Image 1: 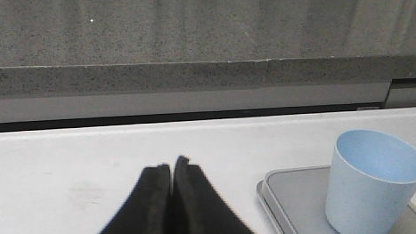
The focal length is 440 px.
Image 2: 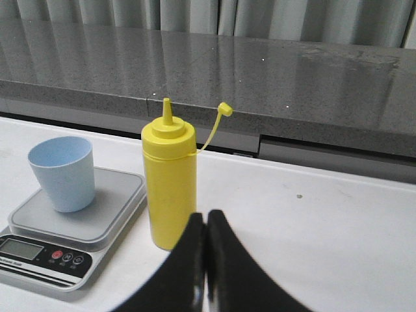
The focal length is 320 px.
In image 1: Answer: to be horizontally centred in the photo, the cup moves left.
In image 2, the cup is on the left.
